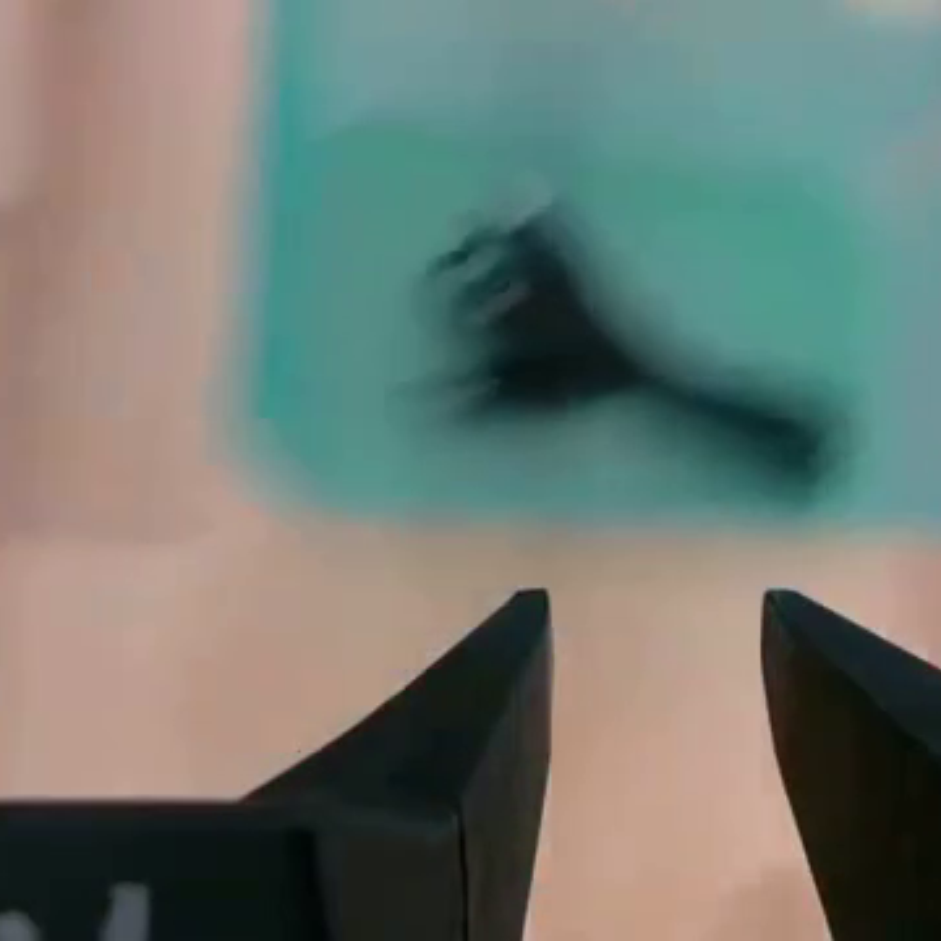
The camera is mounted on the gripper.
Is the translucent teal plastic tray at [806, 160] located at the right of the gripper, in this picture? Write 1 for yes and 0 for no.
1
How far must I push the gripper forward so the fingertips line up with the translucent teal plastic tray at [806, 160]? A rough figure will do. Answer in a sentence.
Along where the gripper points, the separation between its tips and the translucent teal plastic tray at [806, 160] is 17 centimeters.
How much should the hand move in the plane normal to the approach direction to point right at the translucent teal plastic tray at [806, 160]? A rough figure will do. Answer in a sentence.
The alignment correction needed for the translucent teal plastic tray at [806, 160] in the gripper's own frame is 5 centimeters to the right and 6 centimeters up.
